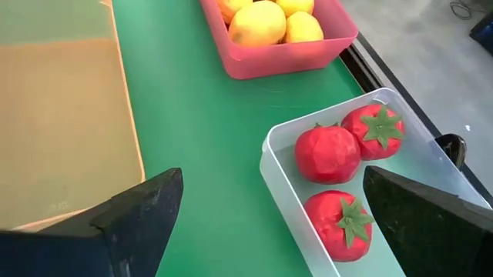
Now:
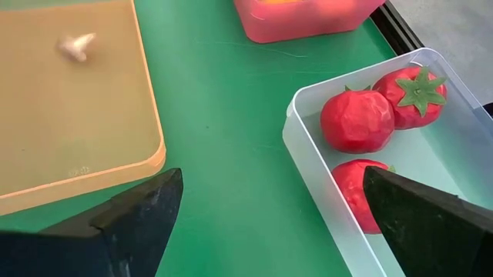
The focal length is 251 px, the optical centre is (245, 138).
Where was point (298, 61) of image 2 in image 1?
[274, 96]
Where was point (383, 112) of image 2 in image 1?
[349, 147]
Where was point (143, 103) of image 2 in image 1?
[125, 137]
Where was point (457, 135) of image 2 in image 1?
[416, 165]
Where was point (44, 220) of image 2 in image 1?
hidden
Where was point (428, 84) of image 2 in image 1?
[388, 120]
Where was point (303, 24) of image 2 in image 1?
[278, 63]
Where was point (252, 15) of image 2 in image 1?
[231, 57]
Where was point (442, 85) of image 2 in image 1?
[400, 121]
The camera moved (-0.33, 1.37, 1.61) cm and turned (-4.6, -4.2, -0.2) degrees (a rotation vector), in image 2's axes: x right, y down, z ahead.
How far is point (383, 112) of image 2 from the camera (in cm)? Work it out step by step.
In image 1: (349, 147)
Lens distortion: small
Corrected for the turn = (349, 147) rotated by (4.6, 4.2, 0.2) degrees = (371, 127)
Parallax in y = 127 - 112 = 15 px
Pixels from centre = 127 - 138 = -11 px
Depth = (focal length * move down - pixels from centre * move ahead) / parallax = (251 * 1.37 - (-11) * 1.61) / 15 = (343.87 - (-17.71)) / 15 = 361.58 / 15 = 24.1 cm
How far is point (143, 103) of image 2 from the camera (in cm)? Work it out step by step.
In image 1: (125, 137)
Lens distortion: small
Corrected for the turn = (125, 137) rotated by (4.6, 4.2, 0.2) degrees = (147, 117)
Parallax in y = 117 - 103 = 14 px
Pixels from centre = 117 - 138 = -21 px
Depth = (focal length * move down - pixels from centre * move ahead) / parallax = (251 * 1.37 - (-21) * 1.61) / 14 = (343.87 - (-33.81)) / 14 = 377.68 / 14 = 27.0 cm
